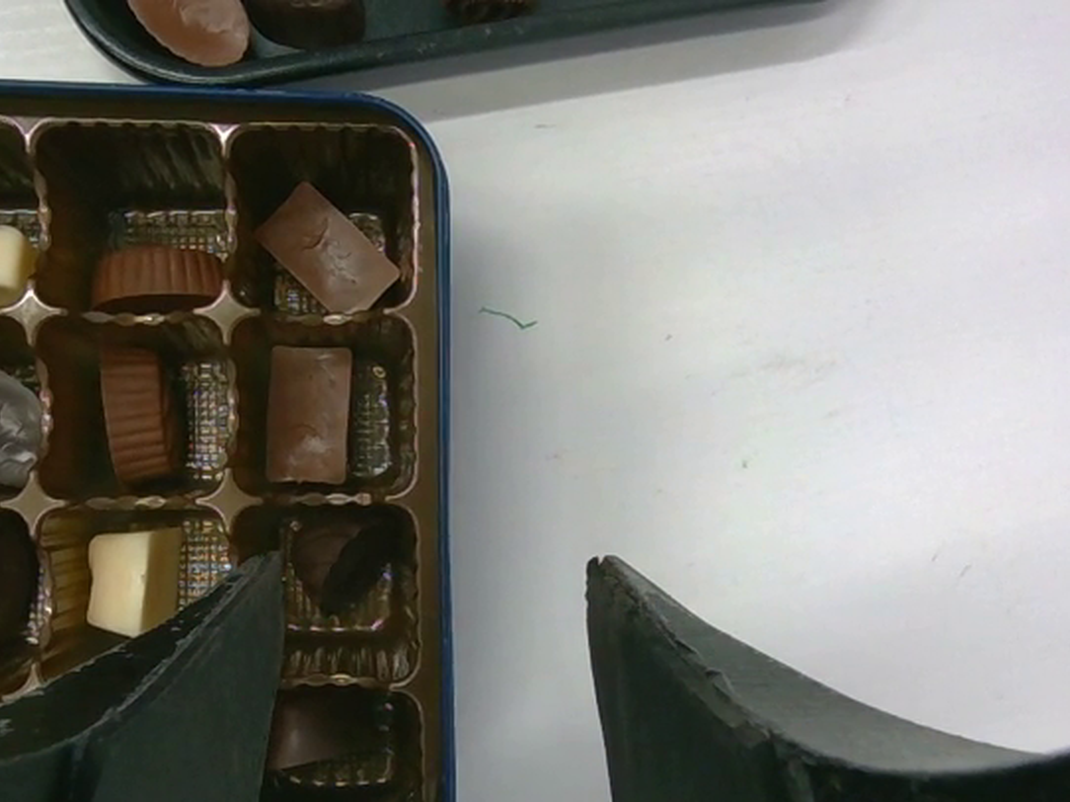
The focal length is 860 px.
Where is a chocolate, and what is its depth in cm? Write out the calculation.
Location: (308, 236)
Endpoints: (300, 280), (355, 226)
Size in pixels = sqrt((355 - 300)**2 + (280 - 226)**2) = 77 px
Real size ~ 2.0 cm
Depth = focal length * real size / size in pixels = 860 * 2.0 / 77 = 22.3 cm
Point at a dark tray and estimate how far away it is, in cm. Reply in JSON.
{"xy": [413, 44], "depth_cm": 23.8}
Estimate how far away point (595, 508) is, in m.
0.252
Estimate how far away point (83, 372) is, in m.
0.208
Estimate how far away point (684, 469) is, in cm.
25.5
